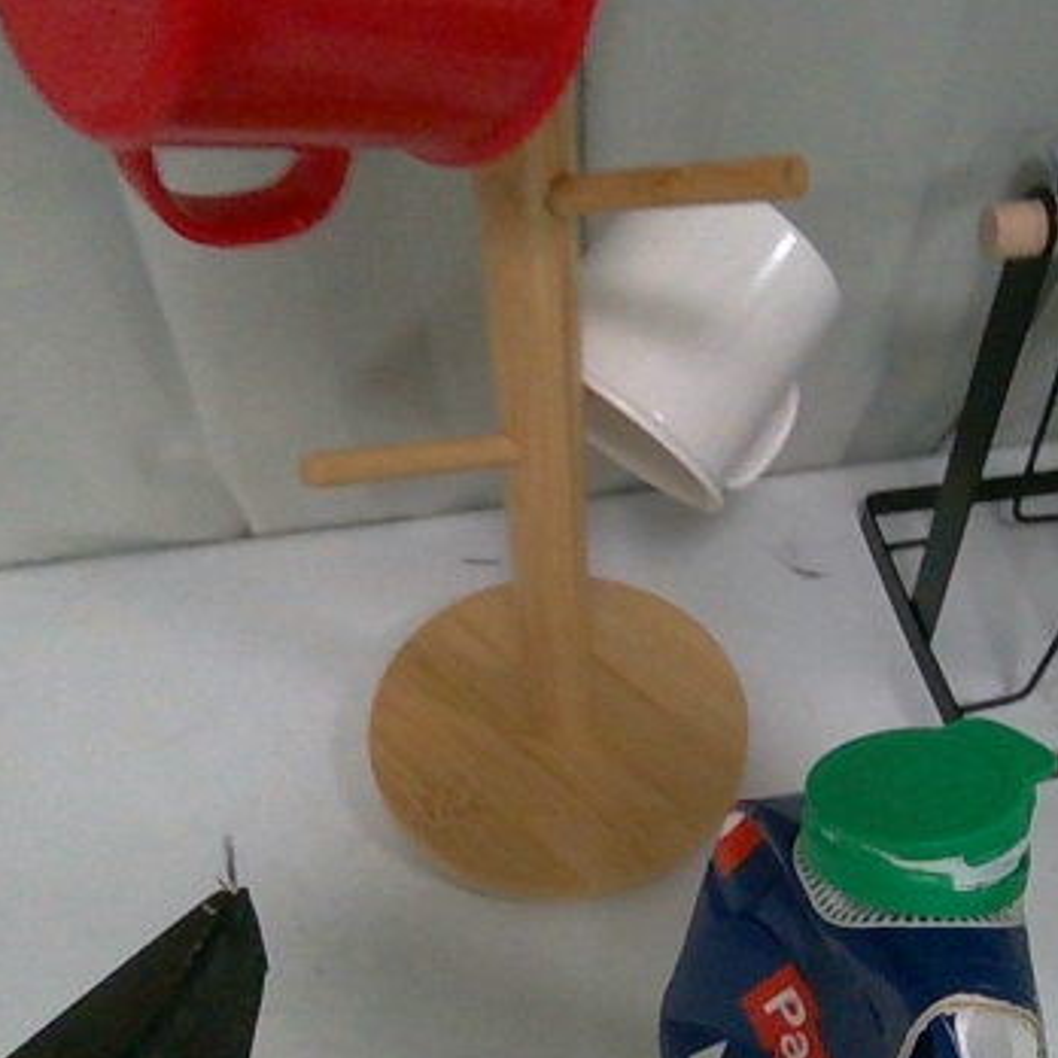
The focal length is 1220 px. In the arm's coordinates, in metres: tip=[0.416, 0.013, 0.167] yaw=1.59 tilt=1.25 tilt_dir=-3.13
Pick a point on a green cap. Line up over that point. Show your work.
Green cap: at (925, 813)
Where the gripper would land: below the image
Error right in the image: about 0.031 m
Error up in the image: about 0.037 m
Image right, in the arm's axes = (cos(yaw), sin(yaw)) = (cos(1.59), sin(1.59)) = (-0.019, 1.000)
Image up, in the arm's axes = (-sin(yaw), cos(yaw)) = (-1.000, -0.019)
Move = error right * image right + error up * image up = 0.031 * (-0.019, 1.000) + 0.037 * (-1.000, -0.019) = (-0.038, 0.030) m
Goal = tip + move = (0.416, 0.013) + (-0.038, 0.030) = (0.378, 0.043) m
Length of the move = sqrt((-0.038)^2 + 0.030^2) = 0.048 m
Already lined up (within 0.02 m)? 0.048 >= 0.02, so no
